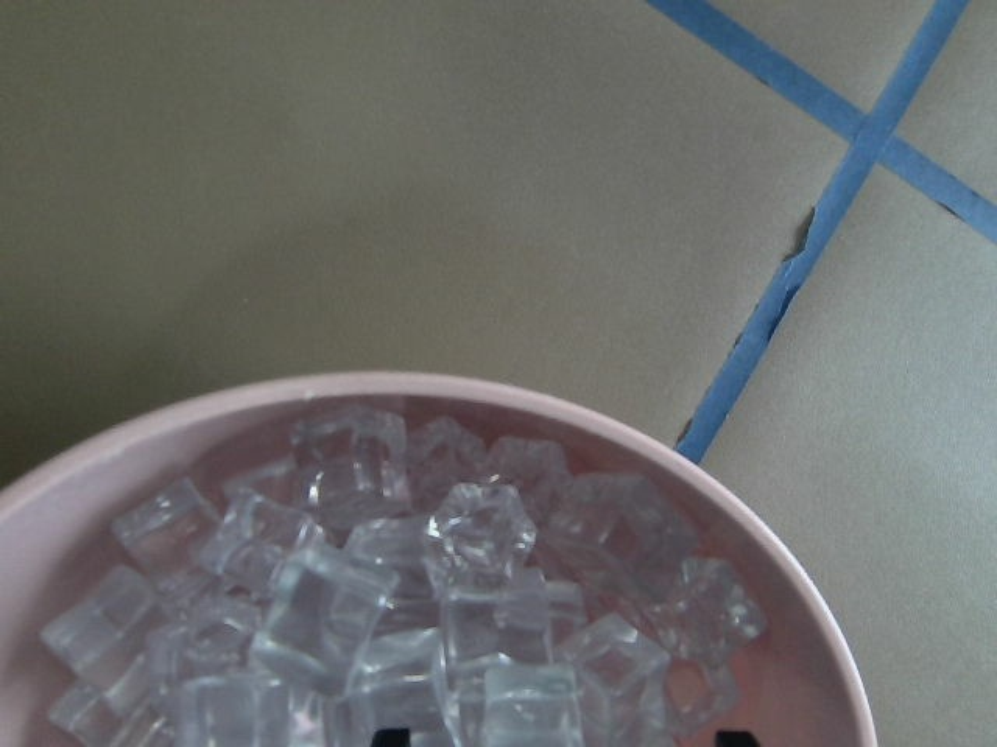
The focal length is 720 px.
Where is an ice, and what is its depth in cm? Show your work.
Pixel: (331, 599)
Edge pixels: (288, 678), (348, 559)
Apparent size = sqrt((348 - 288)**2 + (678 - 559)**2) = 133 px
Real size ~ 2.9 cm
Depth = focal length * real size / apparent size = 720 * 2.9 / 133 = 15.7 cm
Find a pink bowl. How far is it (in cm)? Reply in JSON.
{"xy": [798, 676], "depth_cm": 15.4}
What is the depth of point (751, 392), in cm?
23.6
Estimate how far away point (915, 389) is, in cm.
24.4
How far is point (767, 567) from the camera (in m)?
0.140
